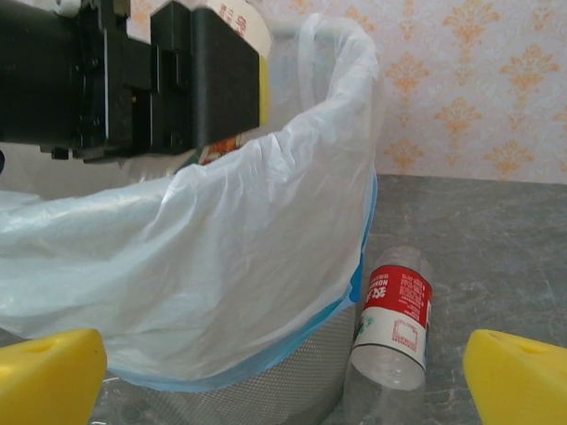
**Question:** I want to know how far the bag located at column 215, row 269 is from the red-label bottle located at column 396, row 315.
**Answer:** approx. 9.0 inches

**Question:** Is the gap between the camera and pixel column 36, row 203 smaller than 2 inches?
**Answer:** no

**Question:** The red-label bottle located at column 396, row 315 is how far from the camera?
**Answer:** approx. 12.4 inches

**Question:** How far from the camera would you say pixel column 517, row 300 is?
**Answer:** approx. 14.8 inches

